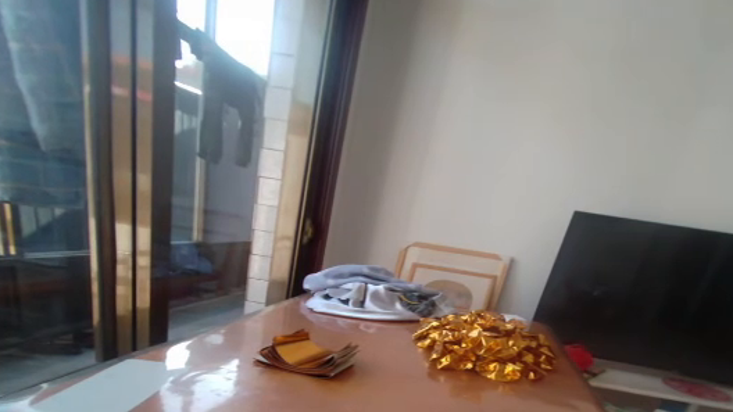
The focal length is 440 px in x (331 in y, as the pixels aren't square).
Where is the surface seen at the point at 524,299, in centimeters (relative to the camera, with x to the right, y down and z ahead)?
(68.2, 51.0, 181.5)

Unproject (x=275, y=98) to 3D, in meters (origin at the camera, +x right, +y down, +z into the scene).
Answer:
(-0.318, -0.472, 1.961)

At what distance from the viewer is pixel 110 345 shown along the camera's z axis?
1063 millimetres

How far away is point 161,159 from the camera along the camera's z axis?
1.039 meters

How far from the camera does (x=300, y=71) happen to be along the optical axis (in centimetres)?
194.3

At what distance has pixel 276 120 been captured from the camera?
195.0 cm

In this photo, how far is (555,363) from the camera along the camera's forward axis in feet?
2.849

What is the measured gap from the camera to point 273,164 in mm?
2011

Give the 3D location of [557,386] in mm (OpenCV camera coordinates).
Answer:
(373, 447, 741)

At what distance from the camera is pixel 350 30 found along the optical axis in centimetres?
188.6

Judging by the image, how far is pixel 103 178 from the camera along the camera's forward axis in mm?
1060

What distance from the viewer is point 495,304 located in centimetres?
188.0
